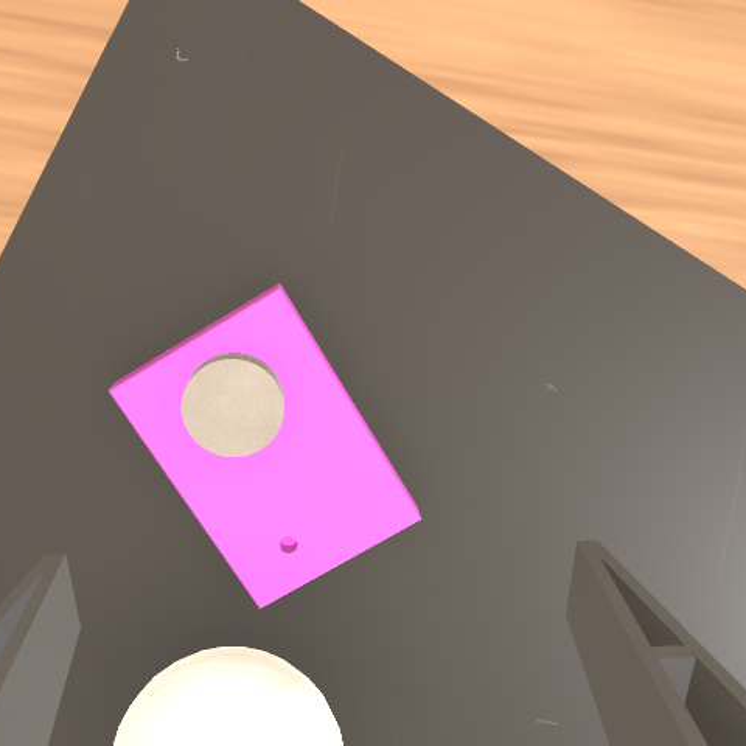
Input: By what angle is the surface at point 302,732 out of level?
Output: ~65 degrees.
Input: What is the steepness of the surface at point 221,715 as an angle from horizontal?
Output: ~63 degrees.
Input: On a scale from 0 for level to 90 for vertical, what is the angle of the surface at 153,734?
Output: ~63 degrees.
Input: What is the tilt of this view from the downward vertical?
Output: ~16 degrees.
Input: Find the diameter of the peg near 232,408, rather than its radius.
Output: ~3 cm.
